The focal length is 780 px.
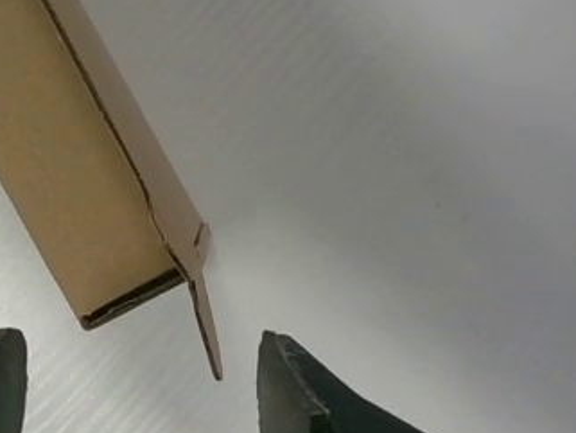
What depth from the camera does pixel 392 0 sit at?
0.310 m

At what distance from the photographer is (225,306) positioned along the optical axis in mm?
307

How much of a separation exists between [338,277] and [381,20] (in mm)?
100

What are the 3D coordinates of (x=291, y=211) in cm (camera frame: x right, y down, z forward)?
(0.0, -0.2, 30.9)

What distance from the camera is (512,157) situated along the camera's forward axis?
0.318m

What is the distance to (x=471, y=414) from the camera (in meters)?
0.319

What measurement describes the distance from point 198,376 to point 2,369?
0.180 metres

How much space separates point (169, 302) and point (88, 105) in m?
0.149

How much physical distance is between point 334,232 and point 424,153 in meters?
0.046

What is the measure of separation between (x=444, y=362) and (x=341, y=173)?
0.278 ft

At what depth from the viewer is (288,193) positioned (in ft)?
1.012

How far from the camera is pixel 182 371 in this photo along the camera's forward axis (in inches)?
12.07

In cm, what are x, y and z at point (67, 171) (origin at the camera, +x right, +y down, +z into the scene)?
(-4.9, -1.0, 17.0)

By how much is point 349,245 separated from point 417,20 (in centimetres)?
9.0

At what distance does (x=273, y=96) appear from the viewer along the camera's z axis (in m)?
0.307

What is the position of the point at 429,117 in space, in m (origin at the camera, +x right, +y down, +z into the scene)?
(0.053, -0.038, 0.314)

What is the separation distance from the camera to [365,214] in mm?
312

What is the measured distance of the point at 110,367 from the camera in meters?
0.304
